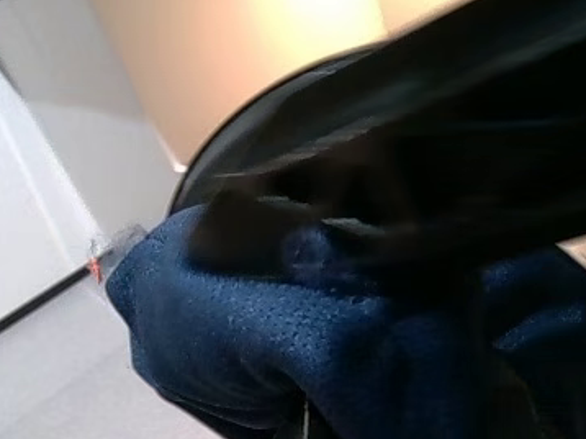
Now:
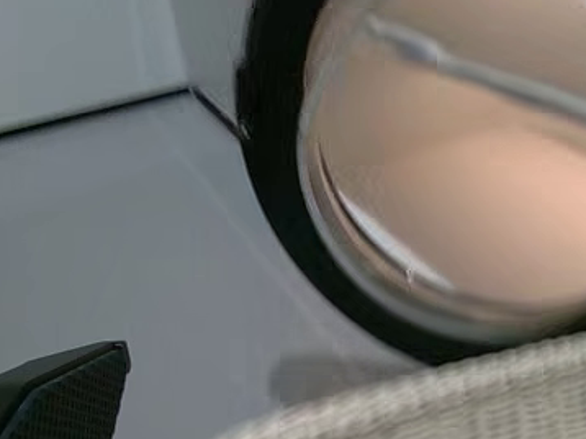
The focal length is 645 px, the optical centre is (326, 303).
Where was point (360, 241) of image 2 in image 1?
out of view
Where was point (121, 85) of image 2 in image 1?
[47, 272]
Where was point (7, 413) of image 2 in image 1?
on the gripper
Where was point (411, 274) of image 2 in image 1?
out of view
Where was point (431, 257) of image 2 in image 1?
out of view
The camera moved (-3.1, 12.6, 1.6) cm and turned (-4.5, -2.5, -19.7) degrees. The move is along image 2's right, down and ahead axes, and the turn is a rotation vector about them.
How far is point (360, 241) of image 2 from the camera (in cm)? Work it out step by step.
Same point in image 1: out of view, so can't triangulate
Estimated depth: about 46.4 cm
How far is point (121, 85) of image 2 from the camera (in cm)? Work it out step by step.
Same point in image 1: (47, 272)
Lens distortion: small
With the camera's turn undone = (47, 272) rotated by (4.5, 2.5, 19.7) degrees = (111, 135)
Shift in y = 135 - 85 = 50 px
Pixels from centre = 135 - 303 = -168 px
Depth = (focal length * move down - pixels from centre * move ahead) / shift = (645 * 12.6 - (-168) * 1.6) / 50 = (8127 - (-268.8)) / 50 = 8395.8 / 50 = 167.9 cm
